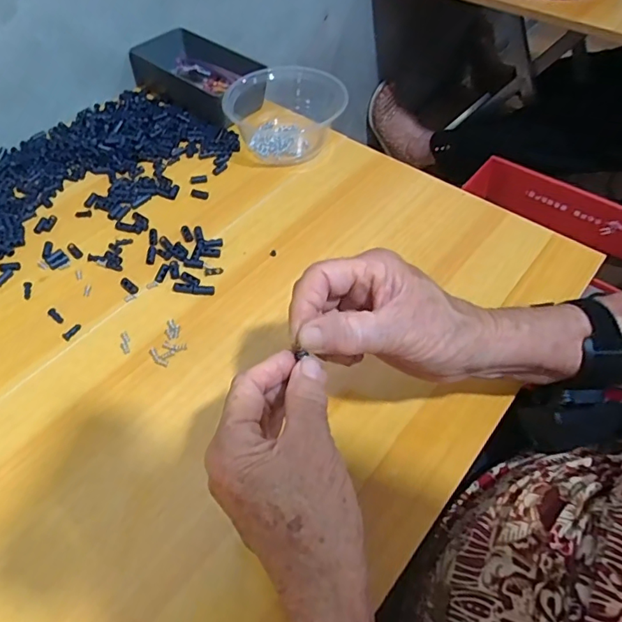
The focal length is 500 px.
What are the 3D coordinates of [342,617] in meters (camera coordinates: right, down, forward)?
(0.012, 0.127, 0.221)

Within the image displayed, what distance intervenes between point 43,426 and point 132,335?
0.096m

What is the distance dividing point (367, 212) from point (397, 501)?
0.287 metres

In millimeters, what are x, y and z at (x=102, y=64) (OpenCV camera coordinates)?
(-273, -322, 600)

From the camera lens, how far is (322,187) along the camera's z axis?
0.539 metres

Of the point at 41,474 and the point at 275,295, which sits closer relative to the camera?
the point at 41,474

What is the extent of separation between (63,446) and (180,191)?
0.283m

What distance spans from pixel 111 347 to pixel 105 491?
11.9 centimetres

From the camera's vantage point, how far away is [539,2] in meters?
0.798

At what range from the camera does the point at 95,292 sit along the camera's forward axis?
0.440 metres

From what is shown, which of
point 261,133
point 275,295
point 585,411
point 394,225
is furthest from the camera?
point 261,133

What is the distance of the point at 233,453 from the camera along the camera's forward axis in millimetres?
248

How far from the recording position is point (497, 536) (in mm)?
330

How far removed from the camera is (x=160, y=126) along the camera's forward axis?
580mm

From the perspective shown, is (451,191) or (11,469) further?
(451,191)

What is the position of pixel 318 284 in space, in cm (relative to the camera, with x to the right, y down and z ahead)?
(0.4, -1.7, 29.4)

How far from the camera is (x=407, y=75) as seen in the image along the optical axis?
53.67 inches

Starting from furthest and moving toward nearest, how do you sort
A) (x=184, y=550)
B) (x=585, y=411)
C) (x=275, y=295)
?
(x=275, y=295) → (x=585, y=411) → (x=184, y=550)

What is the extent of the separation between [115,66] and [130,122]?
10.4 centimetres

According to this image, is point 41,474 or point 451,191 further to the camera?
point 451,191

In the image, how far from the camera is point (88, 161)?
542mm

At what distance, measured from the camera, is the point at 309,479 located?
0.240 metres

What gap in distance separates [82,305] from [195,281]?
10.3 centimetres
